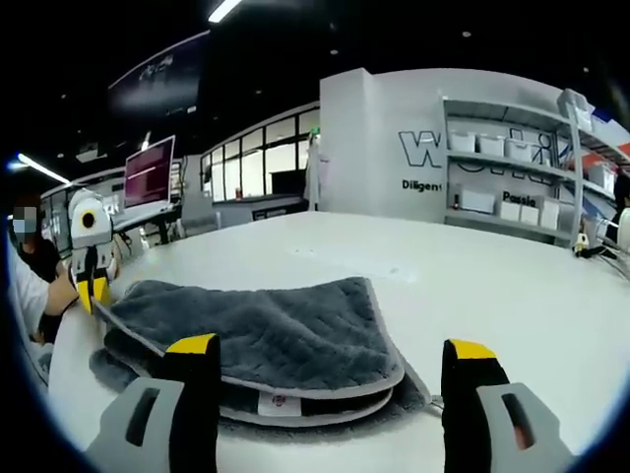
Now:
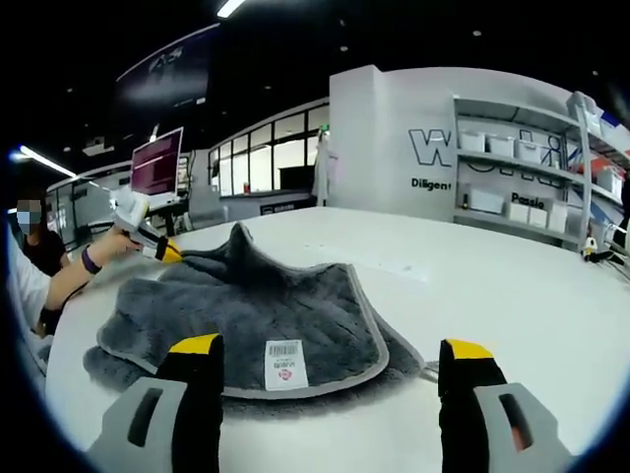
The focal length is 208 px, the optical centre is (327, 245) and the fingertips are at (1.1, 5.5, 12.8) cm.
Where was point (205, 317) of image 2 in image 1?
[205, 323]
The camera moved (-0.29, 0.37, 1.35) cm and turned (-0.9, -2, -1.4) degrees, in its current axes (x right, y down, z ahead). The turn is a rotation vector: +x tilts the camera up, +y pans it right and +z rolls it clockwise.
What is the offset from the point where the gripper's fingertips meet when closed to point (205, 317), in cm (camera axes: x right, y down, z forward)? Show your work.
Same point in image 1: (205, 323)
Lens distortion: too large to triangulate
Depth ~ 18.1 cm
Right of the camera ~ -12.9 cm
Down from the camera ~ 7.6 cm
From the fingertips = (right, down, depth) - fingertips = (-12.9, 7.6, 18.1) - (1.1, 5.5, 12.8) = (-14.0, 2.1, 5.3) cm
Between the fingers? no
